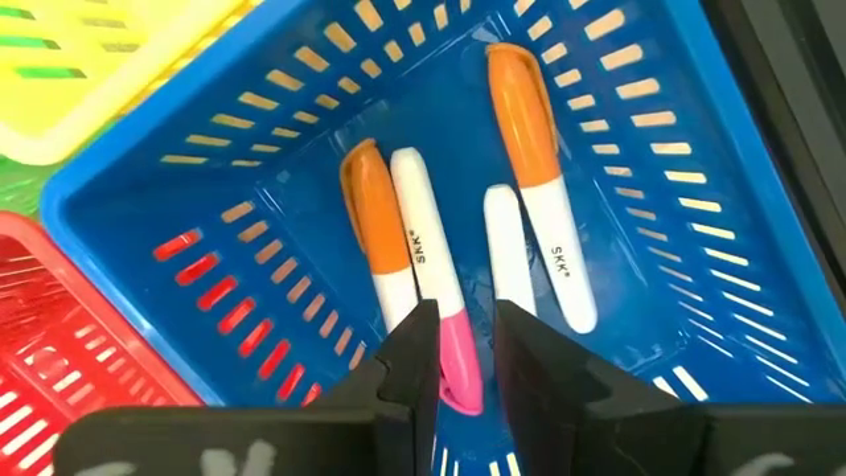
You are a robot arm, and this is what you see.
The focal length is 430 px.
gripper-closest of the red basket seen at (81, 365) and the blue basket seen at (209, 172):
The blue basket
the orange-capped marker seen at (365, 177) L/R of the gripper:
Left
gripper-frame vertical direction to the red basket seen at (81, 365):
Down
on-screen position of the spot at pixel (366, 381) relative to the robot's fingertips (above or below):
Below
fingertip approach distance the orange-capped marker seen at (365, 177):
0.9 inches
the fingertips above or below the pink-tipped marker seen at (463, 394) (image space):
Above
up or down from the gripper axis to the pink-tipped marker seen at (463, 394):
Down
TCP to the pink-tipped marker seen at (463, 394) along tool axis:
0.5 inches
